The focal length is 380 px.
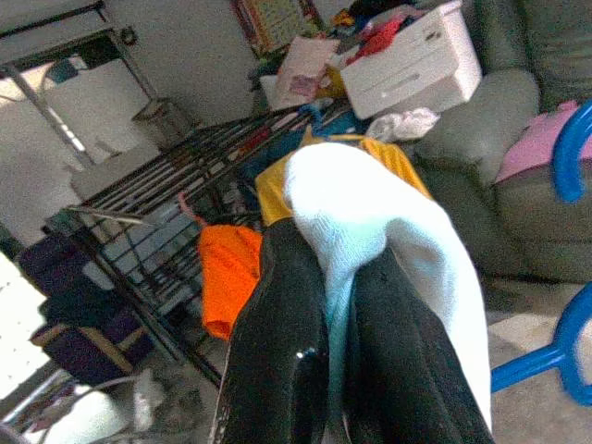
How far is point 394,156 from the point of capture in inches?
35.41

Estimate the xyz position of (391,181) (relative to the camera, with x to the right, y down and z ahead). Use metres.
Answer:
(0.020, -0.008, 0.081)

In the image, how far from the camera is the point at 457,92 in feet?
3.692

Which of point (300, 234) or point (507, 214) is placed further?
point (507, 214)

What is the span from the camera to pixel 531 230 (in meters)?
0.947

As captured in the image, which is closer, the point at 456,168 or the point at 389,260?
the point at 389,260

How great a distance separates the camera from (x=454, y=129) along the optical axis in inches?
40.24

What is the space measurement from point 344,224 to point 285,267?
1.3cm

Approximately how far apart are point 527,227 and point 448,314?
3.345 ft

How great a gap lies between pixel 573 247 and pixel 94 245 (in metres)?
1.333

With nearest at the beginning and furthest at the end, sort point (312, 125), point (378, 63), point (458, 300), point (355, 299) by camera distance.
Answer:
1. point (355, 299)
2. point (458, 300)
3. point (312, 125)
4. point (378, 63)

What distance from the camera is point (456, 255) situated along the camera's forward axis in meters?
0.085

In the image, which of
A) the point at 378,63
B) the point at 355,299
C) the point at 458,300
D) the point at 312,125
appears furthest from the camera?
the point at 378,63

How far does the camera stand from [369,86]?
1216 millimetres

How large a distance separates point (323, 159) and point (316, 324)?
36mm

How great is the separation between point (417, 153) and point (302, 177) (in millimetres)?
1077

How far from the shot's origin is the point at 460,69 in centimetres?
108.9

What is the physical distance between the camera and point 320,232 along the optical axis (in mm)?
70

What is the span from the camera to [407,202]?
0.078 m

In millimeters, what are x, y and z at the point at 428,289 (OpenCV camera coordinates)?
(31, 17, 90)

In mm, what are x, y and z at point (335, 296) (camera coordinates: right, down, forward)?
(7, 14, 67)
